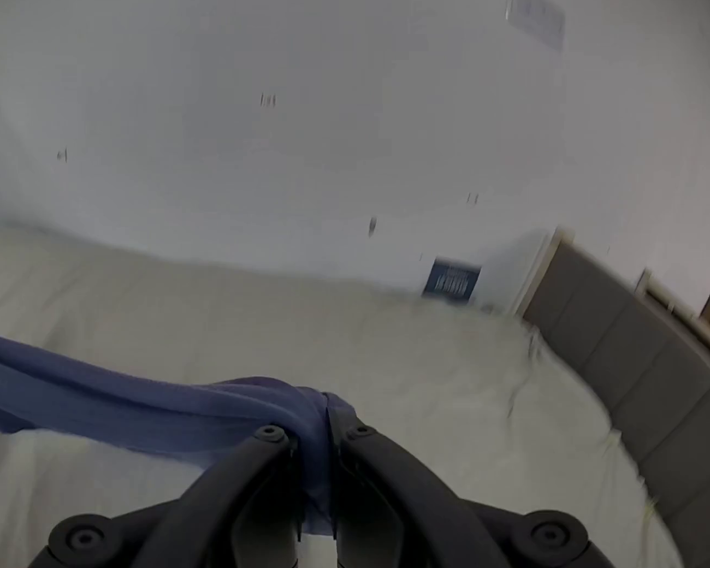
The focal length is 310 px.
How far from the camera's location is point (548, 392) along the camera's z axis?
2.017 feet

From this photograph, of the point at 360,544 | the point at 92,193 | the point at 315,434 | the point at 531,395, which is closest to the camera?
the point at 360,544

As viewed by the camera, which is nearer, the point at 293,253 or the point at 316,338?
the point at 316,338

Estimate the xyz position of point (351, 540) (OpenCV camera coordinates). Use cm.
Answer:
(0.1, 8.1, 7.7)

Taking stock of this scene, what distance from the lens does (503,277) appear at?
39.48 inches

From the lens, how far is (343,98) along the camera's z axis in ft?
2.219

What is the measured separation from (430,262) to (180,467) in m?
0.828

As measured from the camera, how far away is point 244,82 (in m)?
0.621

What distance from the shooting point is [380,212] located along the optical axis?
0.839 metres

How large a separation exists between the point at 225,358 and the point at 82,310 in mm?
349

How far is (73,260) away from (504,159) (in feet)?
4.121

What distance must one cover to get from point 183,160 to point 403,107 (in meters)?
0.587

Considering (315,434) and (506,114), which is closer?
(315,434)

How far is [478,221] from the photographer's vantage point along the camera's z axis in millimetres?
887

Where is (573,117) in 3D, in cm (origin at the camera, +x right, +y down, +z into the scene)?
(71.2, -51.8, 74.2)

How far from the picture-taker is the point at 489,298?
1.037 meters

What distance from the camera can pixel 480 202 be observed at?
2.817 ft

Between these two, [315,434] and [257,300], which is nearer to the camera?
[315,434]

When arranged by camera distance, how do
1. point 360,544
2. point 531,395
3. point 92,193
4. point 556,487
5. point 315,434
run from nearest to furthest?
1. point 360,544
2. point 315,434
3. point 556,487
4. point 531,395
5. point 92,193

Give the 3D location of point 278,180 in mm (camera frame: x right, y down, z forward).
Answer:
(-194, -269, 758)

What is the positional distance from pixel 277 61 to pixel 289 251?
0.512 metres

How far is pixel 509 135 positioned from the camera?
0.764 m

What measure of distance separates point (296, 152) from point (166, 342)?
540 mm
